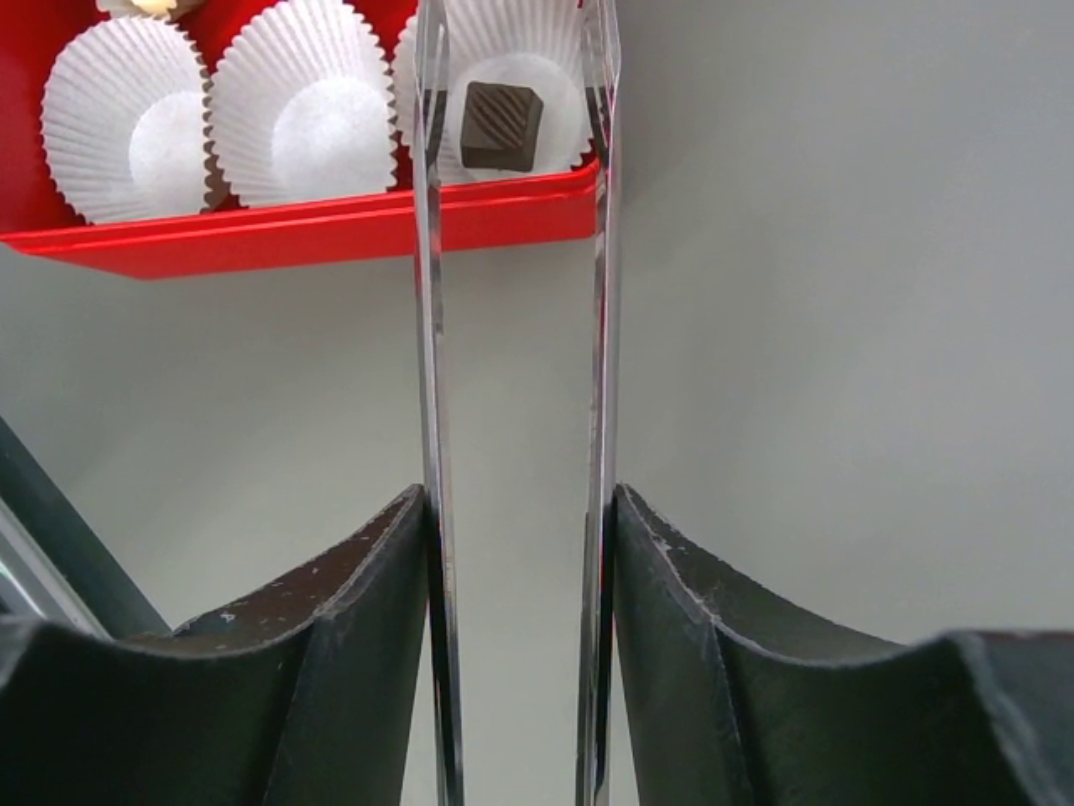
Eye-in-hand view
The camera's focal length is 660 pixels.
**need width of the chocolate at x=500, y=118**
26 millimeters

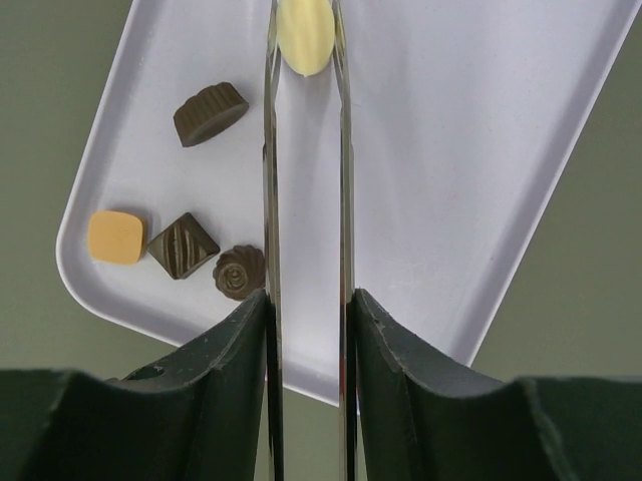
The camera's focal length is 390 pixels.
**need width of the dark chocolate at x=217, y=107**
22 millimeters

